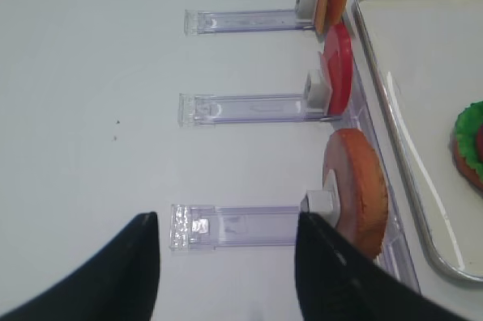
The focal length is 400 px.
What's the hand-relative offset to the tray at (421, 23)? [millimetres] Number only. Positive means right and up and forward.
(+232, +24, +380)

